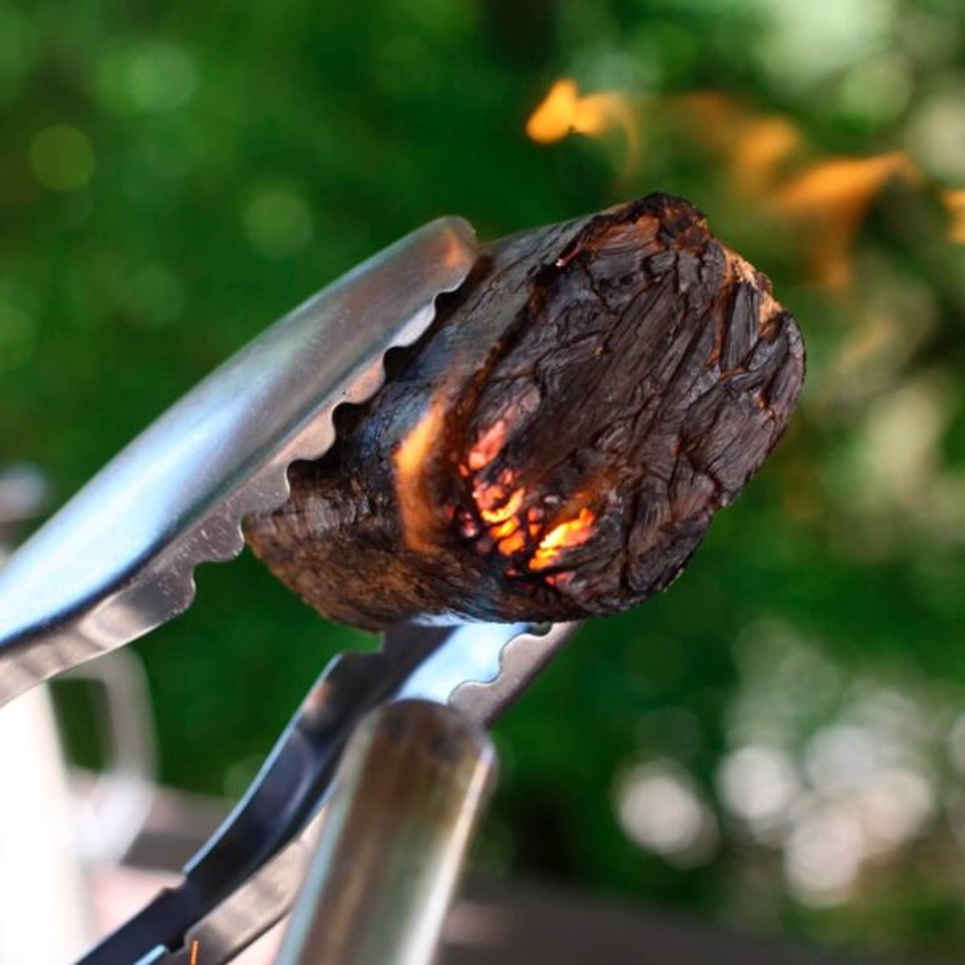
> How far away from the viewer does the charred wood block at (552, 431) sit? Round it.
0.33 m
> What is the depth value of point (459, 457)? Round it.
0.33 m
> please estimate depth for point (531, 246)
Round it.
0.34 m
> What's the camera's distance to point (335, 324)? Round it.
0.33 m
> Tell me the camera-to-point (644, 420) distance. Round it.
0.33 m
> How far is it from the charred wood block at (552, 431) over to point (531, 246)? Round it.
0.03 m
